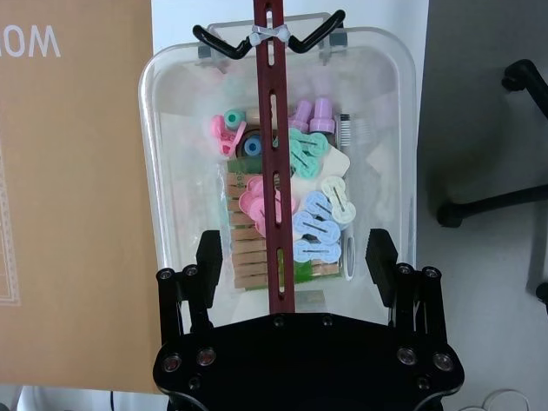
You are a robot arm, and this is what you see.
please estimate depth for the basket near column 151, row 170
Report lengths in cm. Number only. 25.8
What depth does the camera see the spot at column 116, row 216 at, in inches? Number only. 18.3
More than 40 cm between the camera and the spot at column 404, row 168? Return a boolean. false
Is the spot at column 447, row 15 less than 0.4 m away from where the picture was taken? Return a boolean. false
